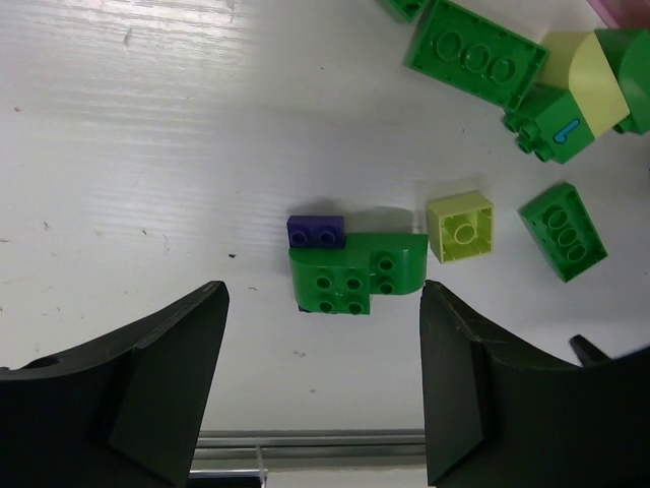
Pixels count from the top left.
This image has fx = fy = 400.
- Suppose the lime square brick located at column 460, row 227 and the blue brick located at column 315, row 233 swapped spots. In the image, which side of the blue brick located at column 315, row 233 would the lime square brick located at column 460, row 227 then be on: right or left?
- left
- With the blue brick located at column 315, row 233 in the right hand and the green long brick located at column 562, row 231 in the left, each pinched across its width, which hand has the larger gap between its fingers, right arm or left arm?
- left arm
- If the box drawn around the lime square brick located at column 460, row 227 is expanded until it covers the green long brick located at column 562, row 231 too, which vertical edge of the box stays where it was, the right or left one?
- left
- The green long brick located at column 562, row 231 would end up on which side, left or right, if the picture were turned through 360°?
- right
- Which item needs only a narrow doorway for the arm to carry it through, the green long brick located at column 562, row 231 or the blue brick located at column 315, row 233?
- the blue brick
